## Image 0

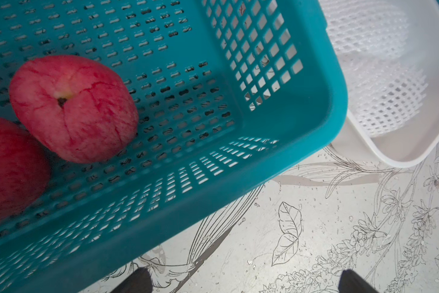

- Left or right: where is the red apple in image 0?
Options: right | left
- left
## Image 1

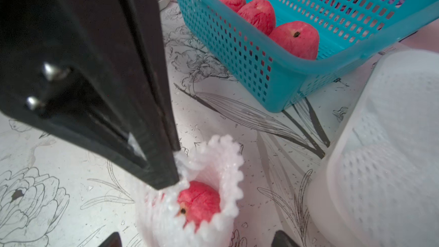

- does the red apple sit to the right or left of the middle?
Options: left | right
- right
